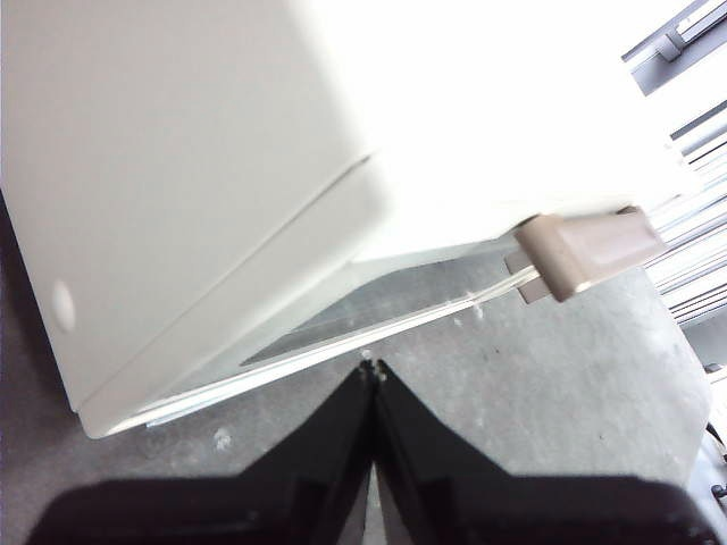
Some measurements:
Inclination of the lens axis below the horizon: 38 degrees
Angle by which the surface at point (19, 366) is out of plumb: 90 degrees
